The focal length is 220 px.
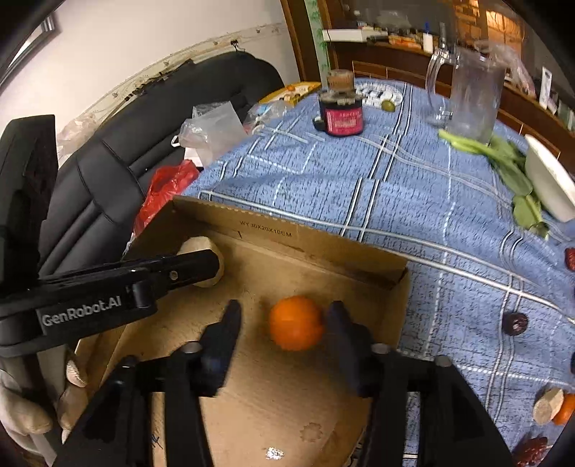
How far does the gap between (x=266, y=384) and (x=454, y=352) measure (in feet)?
0.428

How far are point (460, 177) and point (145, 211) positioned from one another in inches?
25.85

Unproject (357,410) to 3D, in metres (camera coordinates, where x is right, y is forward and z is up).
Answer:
(0.045, 0.103, -0.099)

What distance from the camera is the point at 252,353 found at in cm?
13.4

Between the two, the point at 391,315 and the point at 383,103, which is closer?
the point at 391,315

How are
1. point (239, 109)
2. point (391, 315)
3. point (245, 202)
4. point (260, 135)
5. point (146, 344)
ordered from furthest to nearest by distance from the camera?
point (239, 109), point (260, 135), point (245, 202), point (146, 344), point (391, 315)

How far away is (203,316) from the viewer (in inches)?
6.08

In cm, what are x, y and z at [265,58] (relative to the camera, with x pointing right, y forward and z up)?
(-10.9, 96.5, 114.2)

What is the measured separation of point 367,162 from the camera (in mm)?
211

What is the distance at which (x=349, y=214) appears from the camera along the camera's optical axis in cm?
18.2

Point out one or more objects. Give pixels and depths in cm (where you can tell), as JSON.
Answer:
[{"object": "clear glass pitcher", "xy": [471, 97]}, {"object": "red label", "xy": [344, 121], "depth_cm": 23.8}, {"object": "white bowl", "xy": [550, 183]}, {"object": "orange", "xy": [295, 322], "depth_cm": 11.7}]

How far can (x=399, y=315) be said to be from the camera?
0.105 meters

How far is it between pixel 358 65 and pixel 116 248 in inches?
52.64

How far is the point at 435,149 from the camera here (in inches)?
8.44

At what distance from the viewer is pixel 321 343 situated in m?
0.131

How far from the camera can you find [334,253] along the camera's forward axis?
13.9 cm

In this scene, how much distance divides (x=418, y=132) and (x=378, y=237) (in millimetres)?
210

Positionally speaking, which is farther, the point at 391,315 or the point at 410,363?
the point at 391,315
